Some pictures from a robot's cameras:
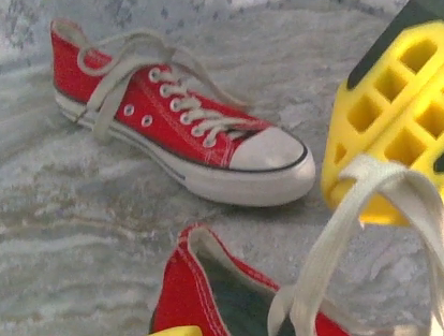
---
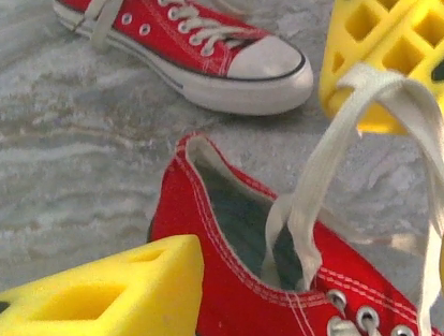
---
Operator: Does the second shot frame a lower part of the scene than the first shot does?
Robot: yes
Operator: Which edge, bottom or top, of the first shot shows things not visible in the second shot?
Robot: top
